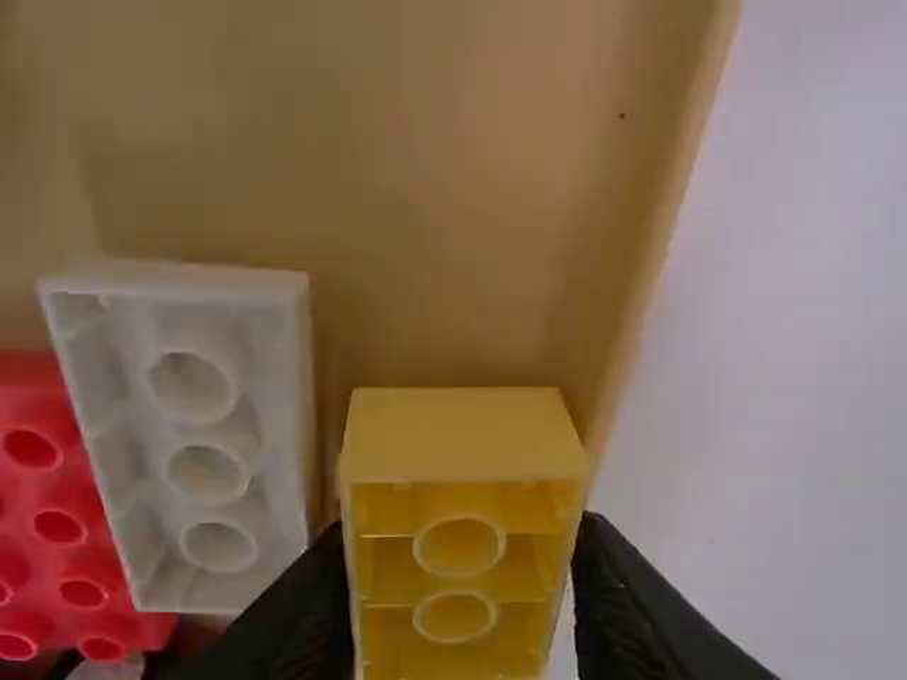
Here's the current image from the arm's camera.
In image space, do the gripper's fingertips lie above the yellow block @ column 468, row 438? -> no
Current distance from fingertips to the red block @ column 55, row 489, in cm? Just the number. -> 6.7
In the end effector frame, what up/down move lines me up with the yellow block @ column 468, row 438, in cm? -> up 3.0
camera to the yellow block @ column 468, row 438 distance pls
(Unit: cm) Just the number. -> 7.3
